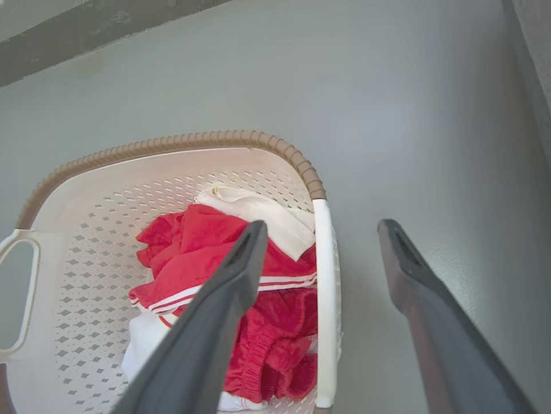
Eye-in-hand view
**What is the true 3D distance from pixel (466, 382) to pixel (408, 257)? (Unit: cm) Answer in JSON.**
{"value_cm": 4.1}

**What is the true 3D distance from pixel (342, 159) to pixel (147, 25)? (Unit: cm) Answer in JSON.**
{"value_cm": 46.0}

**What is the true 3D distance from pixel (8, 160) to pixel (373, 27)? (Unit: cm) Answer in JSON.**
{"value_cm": 68.6}

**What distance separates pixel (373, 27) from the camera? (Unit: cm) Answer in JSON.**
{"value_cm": 35.0}

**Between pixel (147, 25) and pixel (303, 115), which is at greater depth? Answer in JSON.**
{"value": "pixel (147, 25)"}

